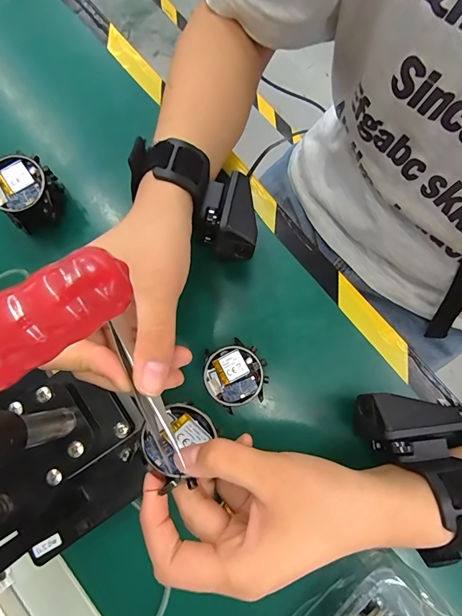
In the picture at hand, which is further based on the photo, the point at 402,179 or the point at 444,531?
the point at 402,179

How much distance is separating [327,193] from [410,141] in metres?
0.137

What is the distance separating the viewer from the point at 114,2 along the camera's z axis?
4.118 feet

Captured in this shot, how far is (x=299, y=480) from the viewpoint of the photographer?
0.179m

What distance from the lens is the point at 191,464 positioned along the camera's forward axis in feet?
0.638

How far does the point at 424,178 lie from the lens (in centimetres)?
32.0

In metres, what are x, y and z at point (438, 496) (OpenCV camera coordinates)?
(0.112, 0.101, 0.195)

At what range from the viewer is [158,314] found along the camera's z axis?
0.183 m

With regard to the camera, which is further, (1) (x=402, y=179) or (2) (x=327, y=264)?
(2) (x=327, y=264)

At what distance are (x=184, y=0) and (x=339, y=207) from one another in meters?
1.274

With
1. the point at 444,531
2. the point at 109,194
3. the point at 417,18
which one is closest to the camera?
the point at 444,531

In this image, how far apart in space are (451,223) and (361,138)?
0.113m

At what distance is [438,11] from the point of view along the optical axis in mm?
221

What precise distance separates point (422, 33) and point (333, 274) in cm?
25.3

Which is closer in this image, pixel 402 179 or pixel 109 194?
pixel 402 179

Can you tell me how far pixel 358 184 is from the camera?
0.400 meters

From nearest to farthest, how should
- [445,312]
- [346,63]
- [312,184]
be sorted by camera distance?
1. [346,63]
2. [445,312]
3. [312,184]

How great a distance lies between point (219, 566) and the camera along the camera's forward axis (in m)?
0.171

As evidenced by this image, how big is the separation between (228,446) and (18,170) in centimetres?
25.8

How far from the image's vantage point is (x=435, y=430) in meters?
0.232

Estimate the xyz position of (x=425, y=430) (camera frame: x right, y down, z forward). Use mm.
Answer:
(123, 77, 229)

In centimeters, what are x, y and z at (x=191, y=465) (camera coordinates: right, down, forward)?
(-2.1, 8.4, 19.4)

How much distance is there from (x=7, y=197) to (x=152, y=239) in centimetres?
15.6
